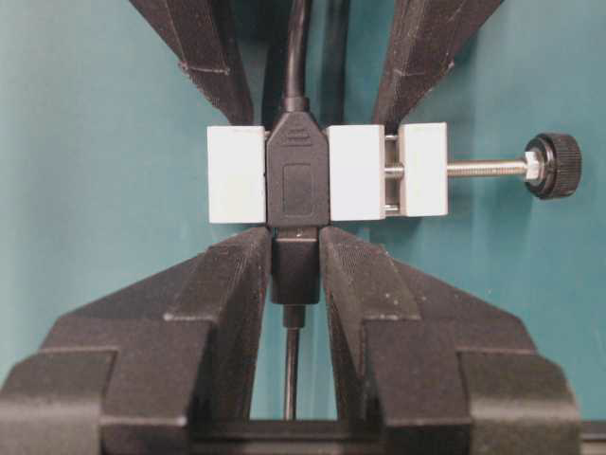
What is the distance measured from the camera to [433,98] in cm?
17.3

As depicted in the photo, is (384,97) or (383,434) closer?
(383,434)

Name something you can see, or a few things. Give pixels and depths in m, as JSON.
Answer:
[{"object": "connector", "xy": [297, 180], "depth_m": 0.141}]

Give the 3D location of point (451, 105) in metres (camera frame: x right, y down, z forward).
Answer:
(0.043, -0.037, 0.174)

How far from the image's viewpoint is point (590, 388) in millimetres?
180

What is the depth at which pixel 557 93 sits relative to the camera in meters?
0.176

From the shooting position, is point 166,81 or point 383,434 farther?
point 166,81

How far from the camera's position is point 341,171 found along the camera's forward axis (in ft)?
0.460

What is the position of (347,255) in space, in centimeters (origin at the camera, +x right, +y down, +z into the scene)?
(0.9, 0.4, 12.3)

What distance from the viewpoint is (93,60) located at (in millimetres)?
164

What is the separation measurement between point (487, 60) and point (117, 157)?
106 millimetres

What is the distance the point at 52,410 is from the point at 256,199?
8.1 centimetres

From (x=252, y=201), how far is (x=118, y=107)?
0.053 m

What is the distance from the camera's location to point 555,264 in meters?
0.178

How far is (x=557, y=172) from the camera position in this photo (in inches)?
6.17

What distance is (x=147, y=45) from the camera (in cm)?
16.6

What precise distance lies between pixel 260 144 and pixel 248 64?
0.126 ft

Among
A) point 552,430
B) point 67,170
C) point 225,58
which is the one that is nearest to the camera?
point 552,430
